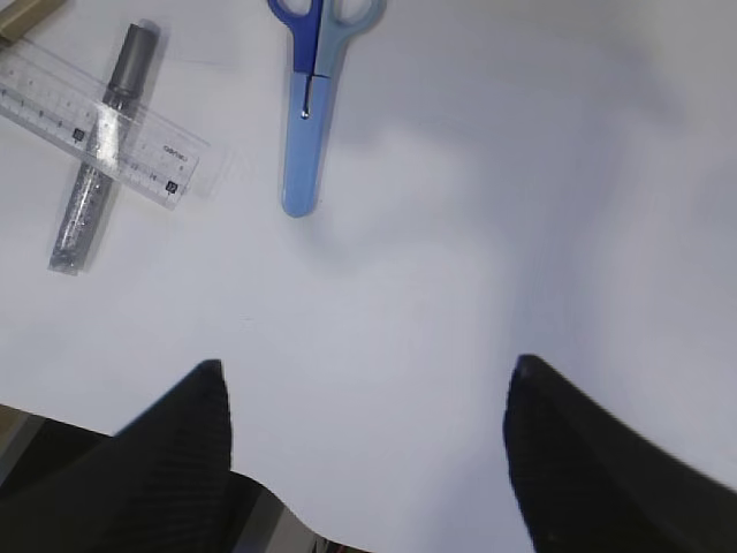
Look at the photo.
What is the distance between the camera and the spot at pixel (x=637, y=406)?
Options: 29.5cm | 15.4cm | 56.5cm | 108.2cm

29.5cm

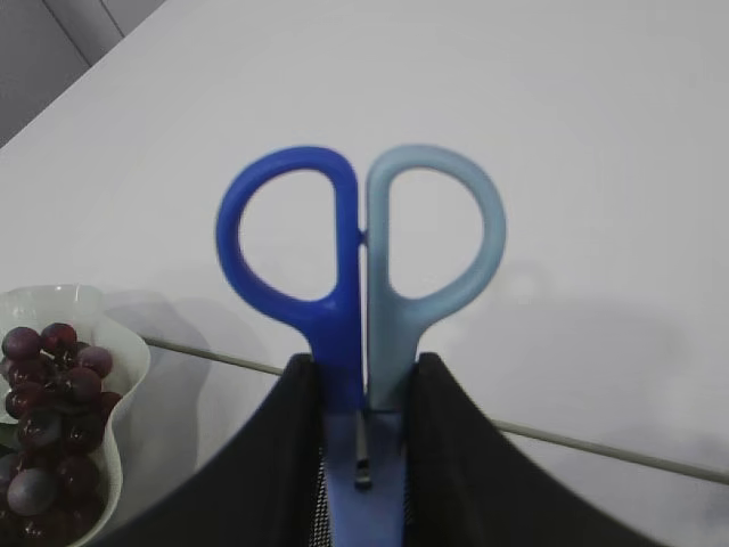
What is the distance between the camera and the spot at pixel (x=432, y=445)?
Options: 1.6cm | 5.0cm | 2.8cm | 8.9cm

8.9cm

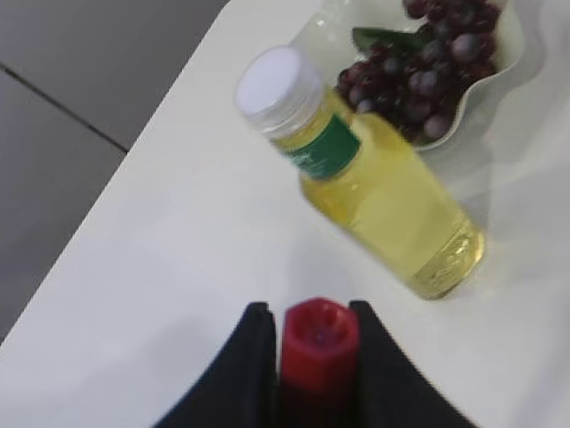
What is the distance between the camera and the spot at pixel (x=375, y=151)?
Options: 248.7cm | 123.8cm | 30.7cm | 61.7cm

30.7cm

